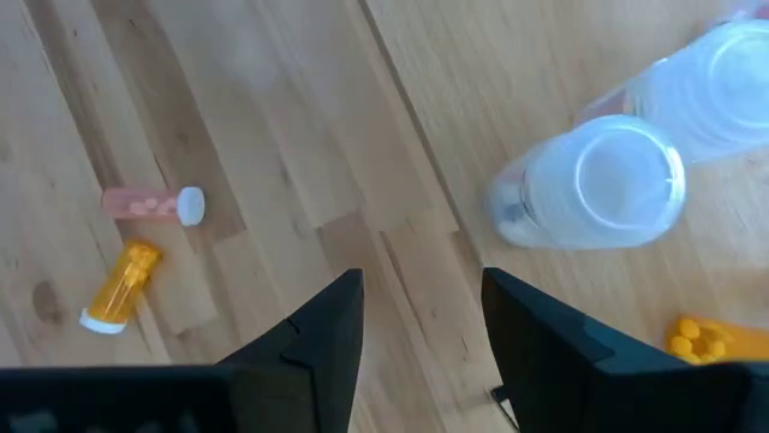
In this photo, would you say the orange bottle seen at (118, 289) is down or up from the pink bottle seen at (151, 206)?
Down.
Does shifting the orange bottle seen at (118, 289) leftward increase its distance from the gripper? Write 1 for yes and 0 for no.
1
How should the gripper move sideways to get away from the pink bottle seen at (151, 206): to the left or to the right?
Right.
